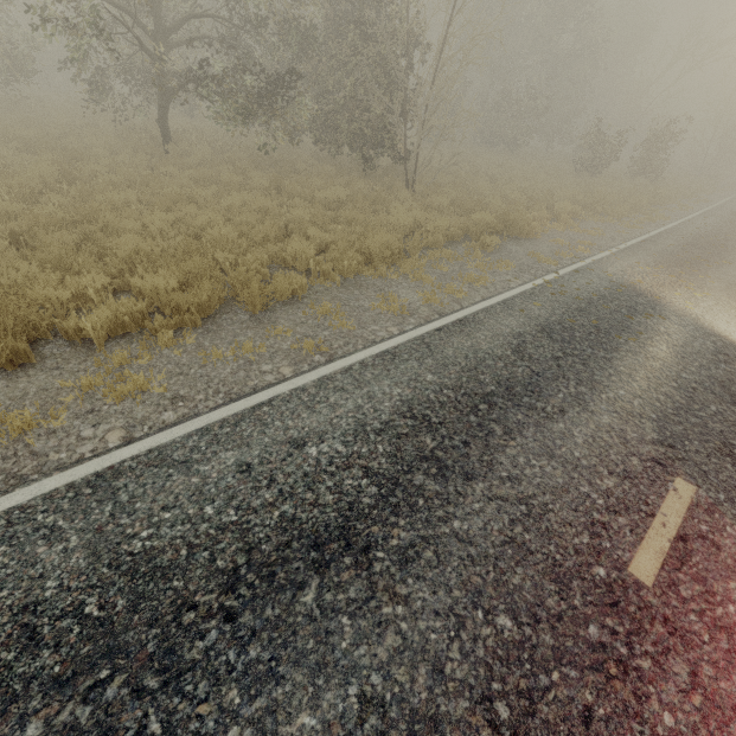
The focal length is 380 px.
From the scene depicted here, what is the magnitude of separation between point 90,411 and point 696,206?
88.1ft

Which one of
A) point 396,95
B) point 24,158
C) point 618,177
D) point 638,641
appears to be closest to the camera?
point 638,641

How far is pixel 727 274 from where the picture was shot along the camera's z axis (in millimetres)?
9916

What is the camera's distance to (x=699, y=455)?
4210 millimetres

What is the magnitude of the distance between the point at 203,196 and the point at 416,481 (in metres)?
9.95

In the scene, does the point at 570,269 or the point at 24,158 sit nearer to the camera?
the point at 570,269

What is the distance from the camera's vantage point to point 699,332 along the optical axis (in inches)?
269

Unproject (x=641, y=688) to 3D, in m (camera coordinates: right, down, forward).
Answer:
(1.74, 2.03, 2.41)

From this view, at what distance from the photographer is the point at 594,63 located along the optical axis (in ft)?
87.6

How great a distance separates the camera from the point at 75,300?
222 inches

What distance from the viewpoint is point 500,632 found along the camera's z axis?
257 centimetres

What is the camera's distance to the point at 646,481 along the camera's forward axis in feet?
12.5

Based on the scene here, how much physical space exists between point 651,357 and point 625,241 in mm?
8536

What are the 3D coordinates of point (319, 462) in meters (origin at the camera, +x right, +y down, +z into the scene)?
(-0.46, 0.90, 3.59)

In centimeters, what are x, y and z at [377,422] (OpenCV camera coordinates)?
(10, 59, 411)

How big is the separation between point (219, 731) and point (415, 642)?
1201mm

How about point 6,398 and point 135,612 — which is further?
point 6,398

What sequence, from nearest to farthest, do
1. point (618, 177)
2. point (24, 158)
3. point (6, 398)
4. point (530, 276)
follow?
point (6, 398), point (530, 276), point (24, 158), point (618, 177)

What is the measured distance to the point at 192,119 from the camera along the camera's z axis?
23708mm

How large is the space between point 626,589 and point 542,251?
949 centimetres

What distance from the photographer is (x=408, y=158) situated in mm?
15151

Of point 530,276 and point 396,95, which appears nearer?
point 530,276

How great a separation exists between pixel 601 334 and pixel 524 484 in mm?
4004
